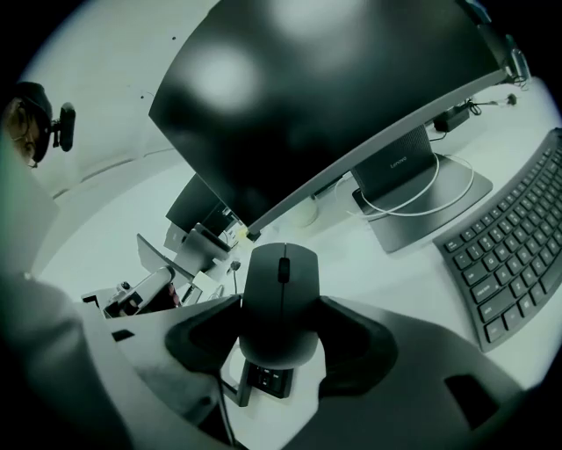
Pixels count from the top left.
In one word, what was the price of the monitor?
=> Unknown
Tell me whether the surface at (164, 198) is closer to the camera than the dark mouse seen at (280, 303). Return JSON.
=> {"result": false}
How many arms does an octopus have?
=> An octopus has eight arms.
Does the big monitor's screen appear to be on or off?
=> The big monitor's screen is dark and appears to be off.
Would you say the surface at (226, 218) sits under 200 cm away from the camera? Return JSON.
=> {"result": true}
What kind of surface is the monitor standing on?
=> It is standing on a white desk or tabletop.
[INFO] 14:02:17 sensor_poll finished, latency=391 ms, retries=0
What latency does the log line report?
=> The log line reports a latency of 391 ms.
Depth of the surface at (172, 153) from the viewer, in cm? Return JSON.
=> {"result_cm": 245.6}
